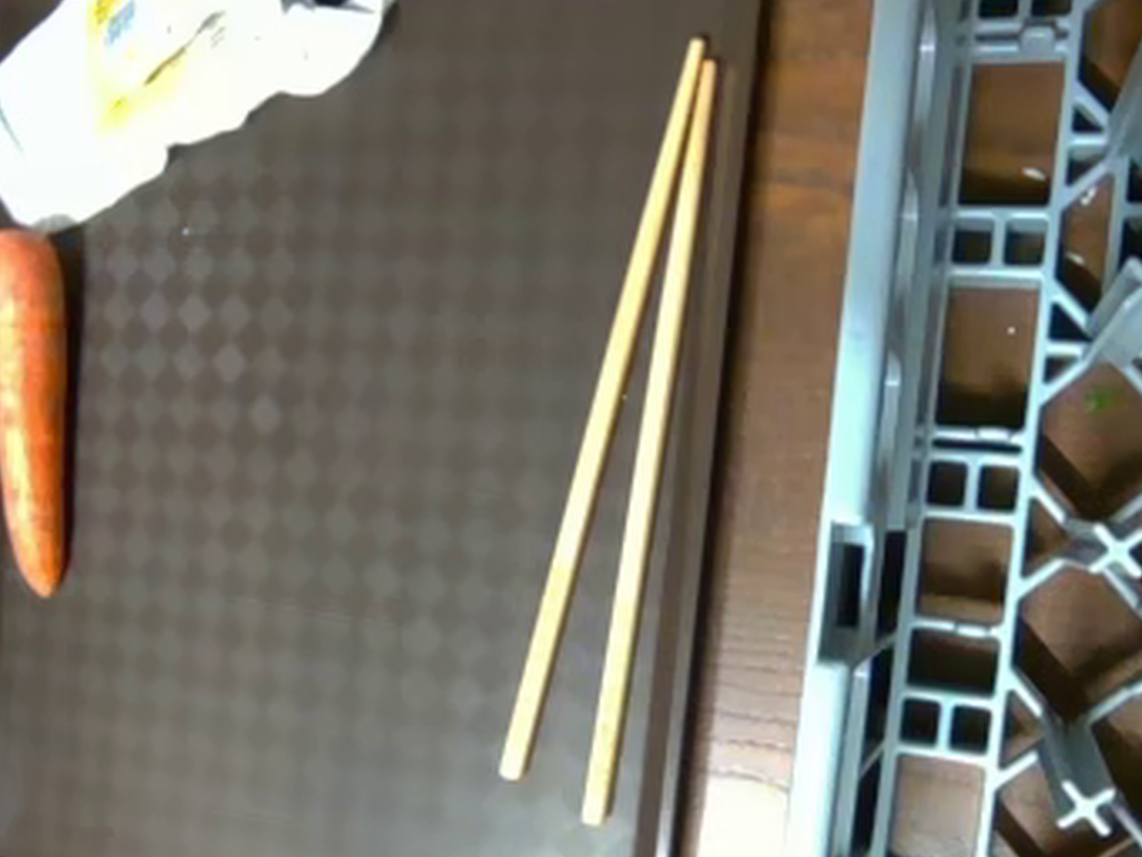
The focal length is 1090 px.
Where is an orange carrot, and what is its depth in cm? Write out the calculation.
Location: (18, 259)
Edge pixels: (15, 234), (47, 594)
Size in pixels = sqrt((47 - 15)^2 + (594 - 234)^2) = 361 px
Actual size: about 13.5 cm
Depth = focal length * actual size / size in pixels = 1090 * 13.5 / 361 = 40.8 cm
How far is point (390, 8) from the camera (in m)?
0.368
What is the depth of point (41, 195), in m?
0.409
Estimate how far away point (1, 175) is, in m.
0.409
